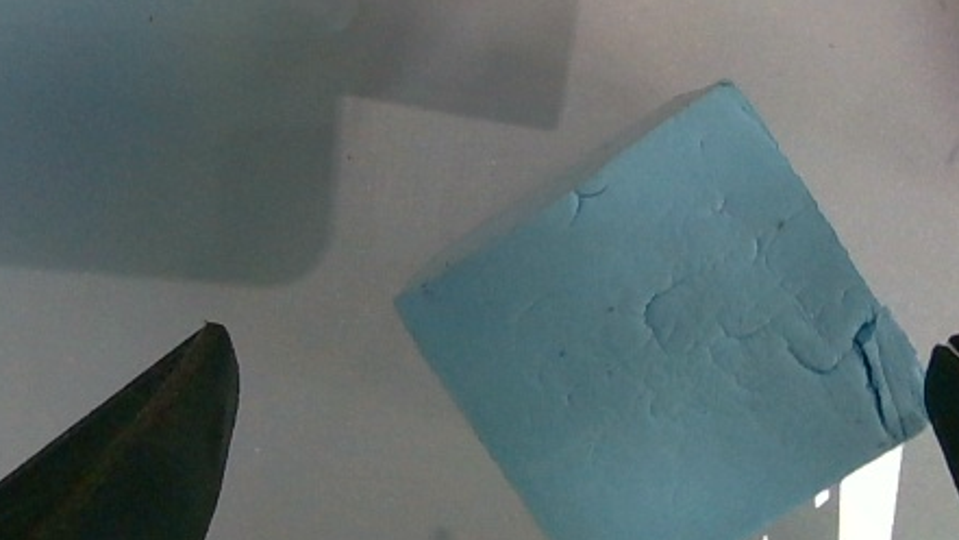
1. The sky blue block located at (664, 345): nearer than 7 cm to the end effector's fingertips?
Yes.
